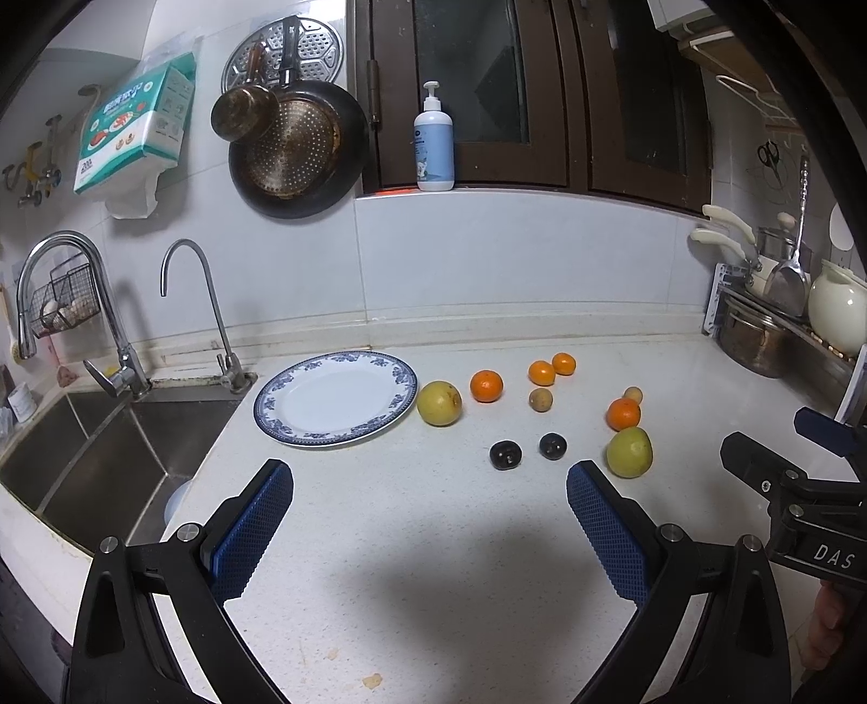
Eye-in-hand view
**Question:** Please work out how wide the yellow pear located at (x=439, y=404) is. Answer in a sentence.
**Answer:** The real width of the yellow pear located at (x=439, y=404) is roughly 0.049 m.

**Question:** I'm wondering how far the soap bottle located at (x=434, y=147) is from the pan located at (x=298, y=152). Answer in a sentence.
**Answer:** A string stretched from the pan to the soap bottle would measure 0.196 m.

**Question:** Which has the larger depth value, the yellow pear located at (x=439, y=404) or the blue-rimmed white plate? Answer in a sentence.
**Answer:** Comparing the yellow pear located at (x=439, y=404) with the blue-rimmed white plate, the object at greater depth is the blue-rimmed white plate.

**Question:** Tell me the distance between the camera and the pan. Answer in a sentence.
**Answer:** The picture puts the pan at a depth of 0.365 m.

